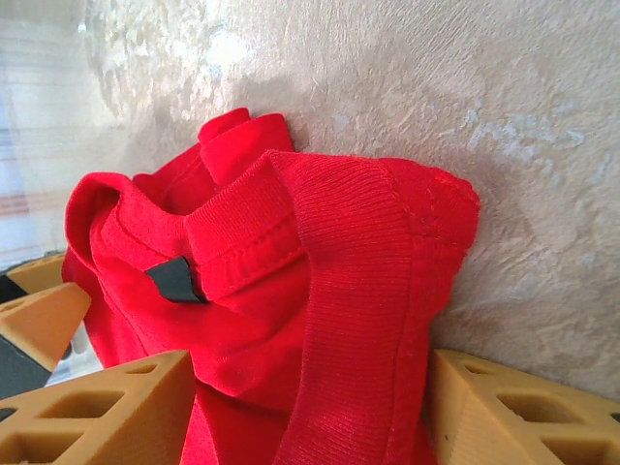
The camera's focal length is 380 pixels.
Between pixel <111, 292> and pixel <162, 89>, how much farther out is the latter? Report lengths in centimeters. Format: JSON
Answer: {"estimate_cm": 2.4}
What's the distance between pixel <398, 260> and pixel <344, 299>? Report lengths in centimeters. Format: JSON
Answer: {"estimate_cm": 1.3}
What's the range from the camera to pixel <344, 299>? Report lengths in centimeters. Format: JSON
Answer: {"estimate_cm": 7.4}
